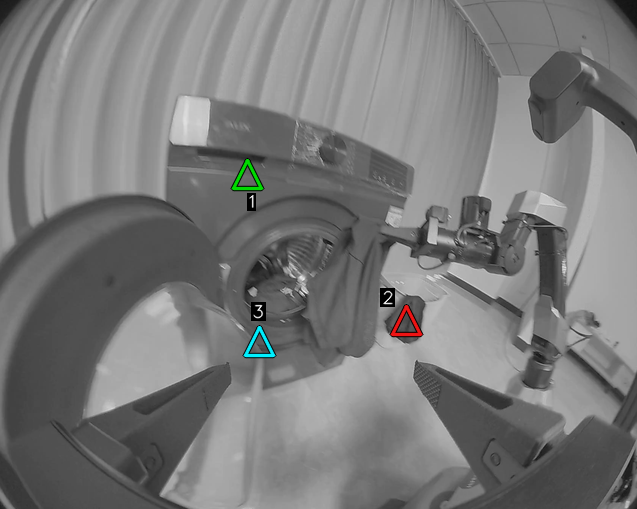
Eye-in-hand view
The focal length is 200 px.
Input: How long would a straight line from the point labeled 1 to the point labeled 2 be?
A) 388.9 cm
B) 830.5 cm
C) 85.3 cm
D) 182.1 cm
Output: C
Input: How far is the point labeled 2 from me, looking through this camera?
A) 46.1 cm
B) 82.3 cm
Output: B
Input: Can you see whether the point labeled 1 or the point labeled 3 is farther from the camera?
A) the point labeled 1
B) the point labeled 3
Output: B
